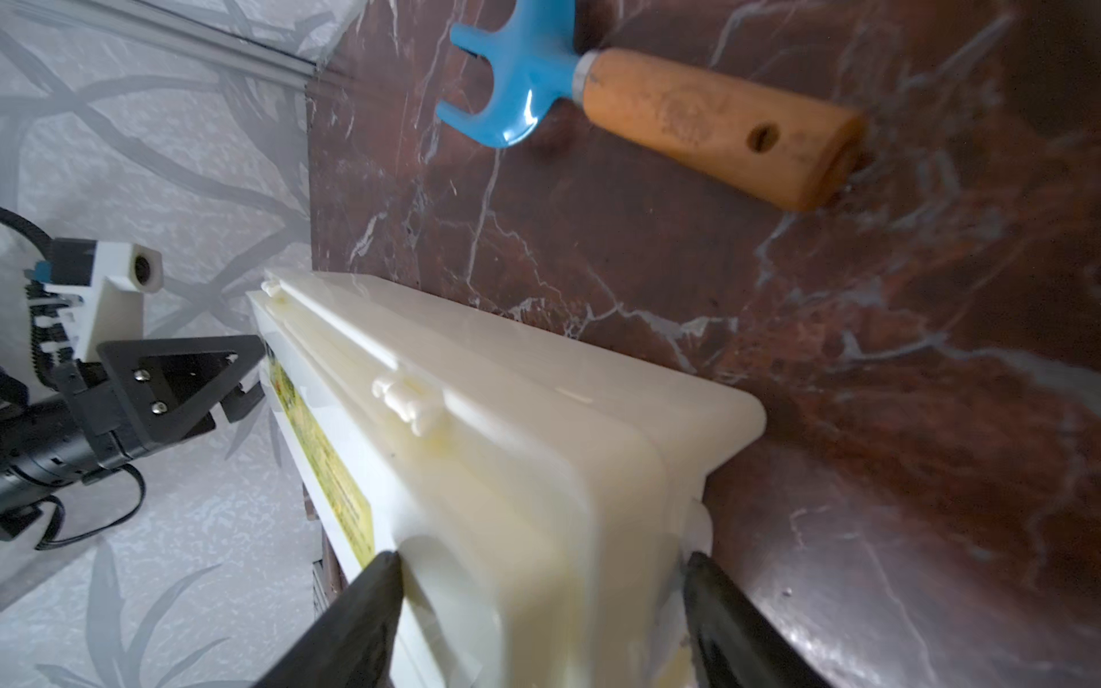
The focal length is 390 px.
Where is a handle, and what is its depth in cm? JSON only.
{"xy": [774, 141], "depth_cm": 9.4}
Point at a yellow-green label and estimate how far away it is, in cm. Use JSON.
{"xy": [361, 526], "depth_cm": 11.4}
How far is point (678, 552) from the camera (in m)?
0.082
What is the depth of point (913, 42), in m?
0.088
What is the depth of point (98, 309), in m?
0.252
